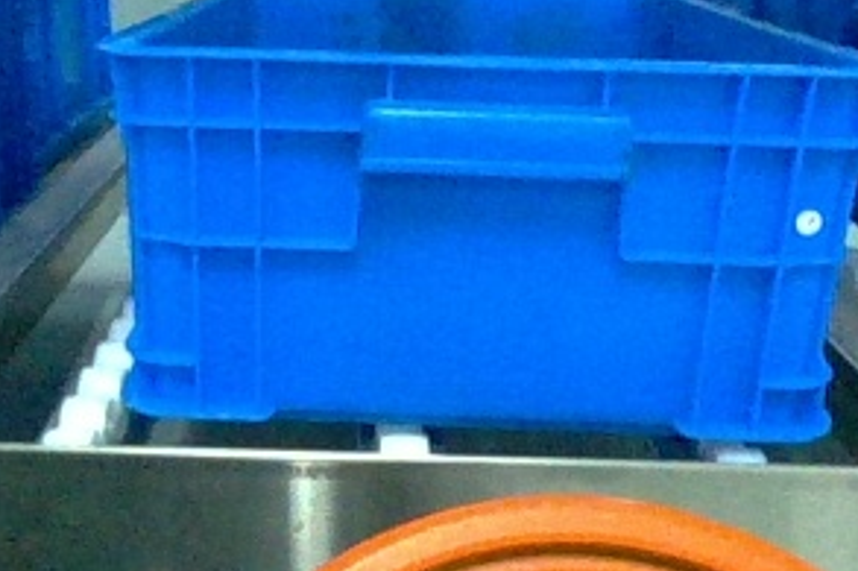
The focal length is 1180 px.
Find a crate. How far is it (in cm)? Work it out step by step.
Location: (429, 200)
Edges: (130, 189), (847, 217)
Size in pixels = √((847 - 130)² + (217 - 189)²) = 718 px
Real size ≈ 29.4 cm
Distance from the camera = focal length × real size / size in pixels = 1180 × 29.4 / 718 = 48.3 cm
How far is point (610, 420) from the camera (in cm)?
52.5
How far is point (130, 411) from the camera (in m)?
0.573
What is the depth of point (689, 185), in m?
0.471
